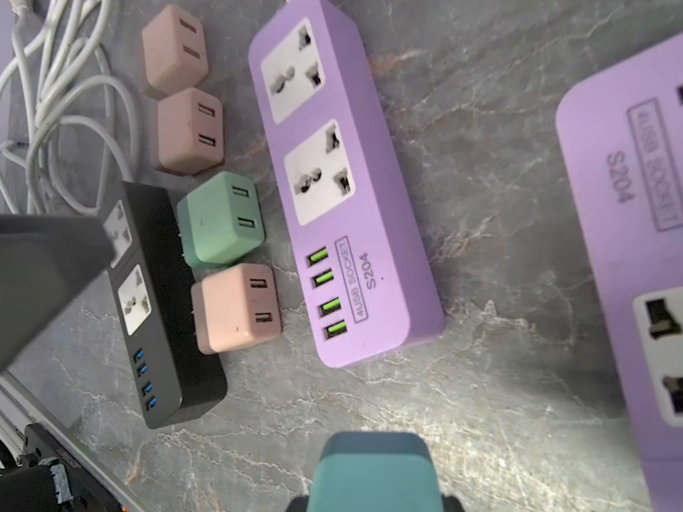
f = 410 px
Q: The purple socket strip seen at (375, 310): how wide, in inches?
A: 2.2
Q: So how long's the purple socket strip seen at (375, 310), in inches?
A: 6.2
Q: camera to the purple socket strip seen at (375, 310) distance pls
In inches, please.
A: 6.4
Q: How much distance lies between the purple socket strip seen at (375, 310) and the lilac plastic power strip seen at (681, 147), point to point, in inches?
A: 4.2
